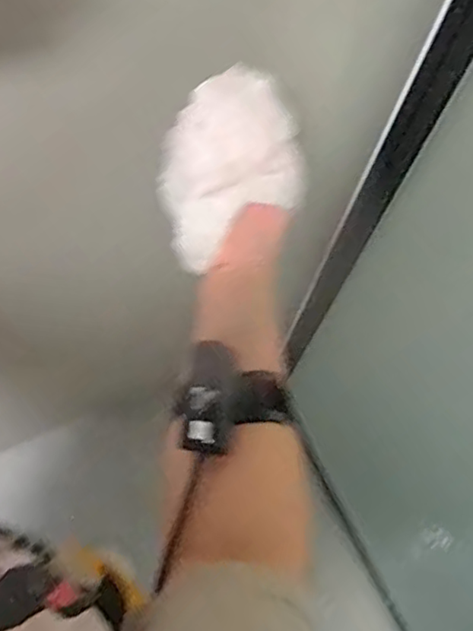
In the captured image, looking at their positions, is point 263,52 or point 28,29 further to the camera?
point 263,52

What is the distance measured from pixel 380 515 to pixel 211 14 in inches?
51.65

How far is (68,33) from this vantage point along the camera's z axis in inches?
19.94

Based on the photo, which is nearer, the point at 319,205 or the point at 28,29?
the point at 28,29

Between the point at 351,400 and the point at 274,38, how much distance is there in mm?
1228

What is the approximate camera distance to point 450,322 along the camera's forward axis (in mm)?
1519

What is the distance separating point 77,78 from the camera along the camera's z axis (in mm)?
556

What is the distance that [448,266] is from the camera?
5.099 feet

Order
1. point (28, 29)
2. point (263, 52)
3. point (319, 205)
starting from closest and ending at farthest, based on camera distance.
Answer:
point (28, 29), point (263, 52), point (319, 205)

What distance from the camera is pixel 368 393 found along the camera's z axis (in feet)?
5.358

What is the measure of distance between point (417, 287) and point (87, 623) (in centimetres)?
143.1

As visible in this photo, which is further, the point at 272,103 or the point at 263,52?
the point at 263,52

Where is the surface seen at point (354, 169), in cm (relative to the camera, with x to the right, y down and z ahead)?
(15.2, -19.3, 74.1)

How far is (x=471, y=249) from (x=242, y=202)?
118.3cm

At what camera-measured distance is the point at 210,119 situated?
0.510m

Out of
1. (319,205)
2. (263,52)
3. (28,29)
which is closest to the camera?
(28,29)

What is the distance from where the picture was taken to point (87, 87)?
1.869 feet

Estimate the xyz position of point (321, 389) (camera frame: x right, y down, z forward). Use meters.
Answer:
(0.231, 0.182, 1.709)

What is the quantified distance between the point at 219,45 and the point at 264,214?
0.208 m

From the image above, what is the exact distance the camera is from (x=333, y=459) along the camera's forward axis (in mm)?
1658

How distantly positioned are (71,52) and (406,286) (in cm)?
124.7

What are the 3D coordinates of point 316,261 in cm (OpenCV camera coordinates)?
(12.7, -9.4, 94.1)

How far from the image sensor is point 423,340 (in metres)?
1.554
